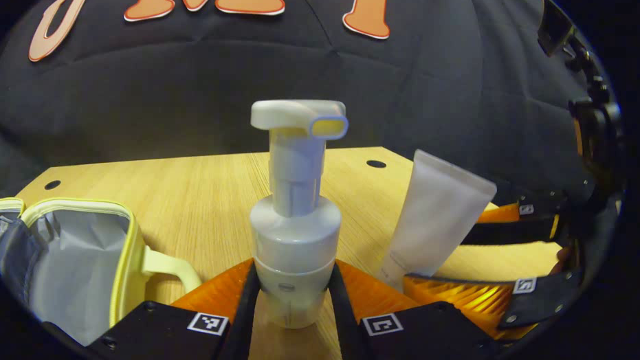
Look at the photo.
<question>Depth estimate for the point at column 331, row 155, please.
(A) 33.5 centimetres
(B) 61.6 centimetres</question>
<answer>(B)</answer>
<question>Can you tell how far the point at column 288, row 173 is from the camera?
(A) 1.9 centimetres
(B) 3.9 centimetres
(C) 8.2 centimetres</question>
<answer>(C)</answer>
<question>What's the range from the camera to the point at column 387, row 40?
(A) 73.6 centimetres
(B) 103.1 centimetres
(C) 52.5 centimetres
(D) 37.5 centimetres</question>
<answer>(C)</answer>
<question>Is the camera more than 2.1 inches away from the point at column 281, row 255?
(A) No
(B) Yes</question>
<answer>(B)</answer>
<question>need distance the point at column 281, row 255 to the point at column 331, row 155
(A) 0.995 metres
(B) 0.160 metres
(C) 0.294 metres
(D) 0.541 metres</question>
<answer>(D)</answer>
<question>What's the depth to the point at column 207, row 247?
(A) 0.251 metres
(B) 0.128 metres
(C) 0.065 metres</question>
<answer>(A)</answer>
